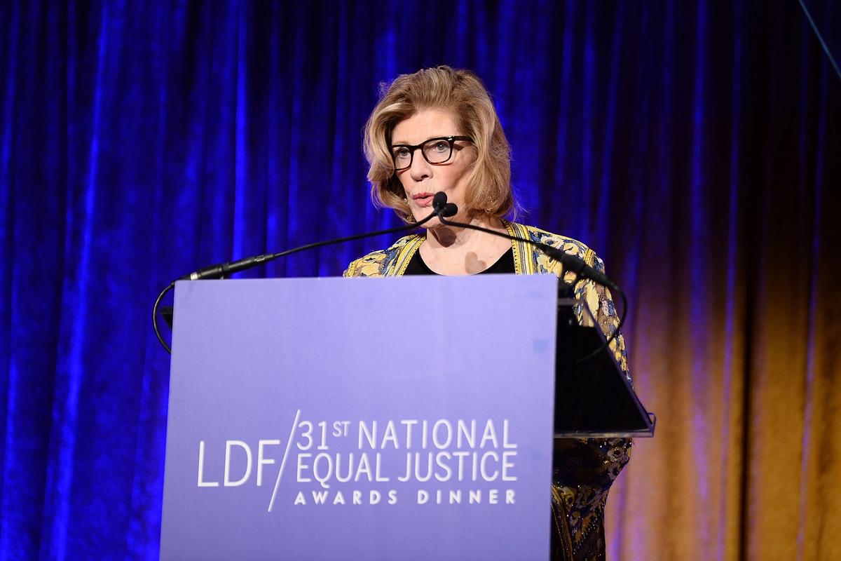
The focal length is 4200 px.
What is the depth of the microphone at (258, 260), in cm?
598.9
